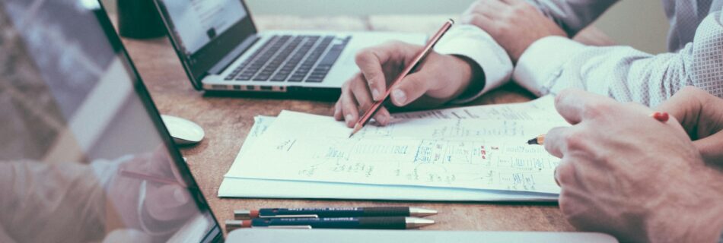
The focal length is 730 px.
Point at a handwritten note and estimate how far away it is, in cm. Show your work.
Pixel: (405, 152)
Opposite edges: (240, 154), (555, 159)
Size in pixels = sqrt((555 - 240)**2 + (159 - 154)**2) = 315 px
Actual size ~ 26.9 cm
Distance = focal length * actual size / size in pixels = 730 * 26.9 / 315 = 62.3 cm
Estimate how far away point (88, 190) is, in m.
0.431
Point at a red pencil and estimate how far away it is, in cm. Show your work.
Pixel: (401, 75)
Opposite edges: (349, 136), (453, 20)
Size in pixels = sqrt((453 - 349)**2 + (136 - 20)**2) = 156 px
Actual size ~ 15.0 cm
Distance = focal length * actual size / size in pixels = 730 * 15.0 / 156 = 70.2 cm
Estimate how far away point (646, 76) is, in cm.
68.6
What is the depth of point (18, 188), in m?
0.402
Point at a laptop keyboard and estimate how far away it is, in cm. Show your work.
Pixel: (290, 59)
Opposite edges: (226, 76), (348, 42)
Size in pixels = sqrt((348 - 226)**2 + (76 - 42)**2) = 127 px
Actual size ~ 14.8 cm
Distance = focal length * actual size / size in pixels = 730 * 14.8 / 127 = 85.1 cm
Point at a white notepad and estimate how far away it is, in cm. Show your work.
Pixel: (441, 140)
Opposite edges: (227, 173), (562, 124)
Size in pixels = sqrt((562 - 227)**2 + (173 - 124)**2) = 339 px
Actual size ~ 28.9 cm
Distance = focal length * actual size / size in pixels = 730 * 28.9 / 339 = 62.2 cm
